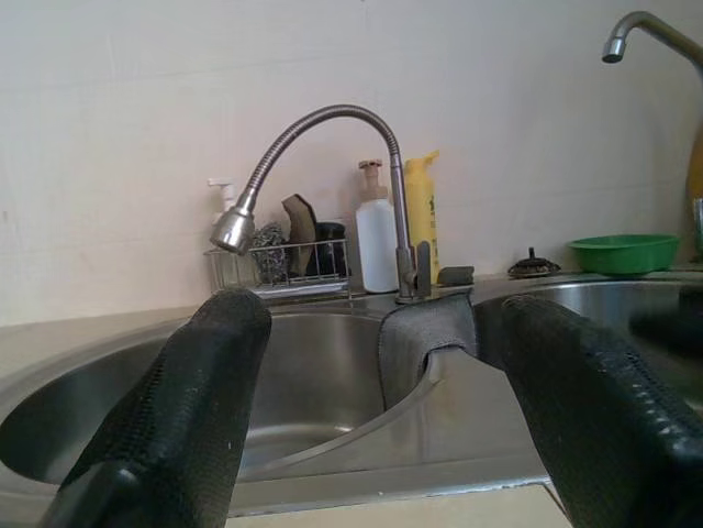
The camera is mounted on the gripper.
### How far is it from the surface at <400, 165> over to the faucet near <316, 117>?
about 131 millimetres

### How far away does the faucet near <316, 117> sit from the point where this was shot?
about 518 millimetres

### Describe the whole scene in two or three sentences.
A stainless steel double-basin sink is set in a countertop against a pale wall, with a flexible metal faucet in the middle and another metal spout at the upper right. Behind the sink are a wire rack of cleaning items, a white pump bottle and a yellow bottle, with a green bowl to the right. Two black gripper fingers reach in from the bottom of the view, and a gray cloth hangs over the divider between the basins.

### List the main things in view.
There is a double sink, two faucets, a wire rack with cleaning items, a white pump bottle, a yellow bottle, a gray cloth, a sink strainer or plug, and a green bowl.

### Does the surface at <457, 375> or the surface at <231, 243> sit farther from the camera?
the surface at <231, 243>

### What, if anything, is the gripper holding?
Nothing; its fingers are open.

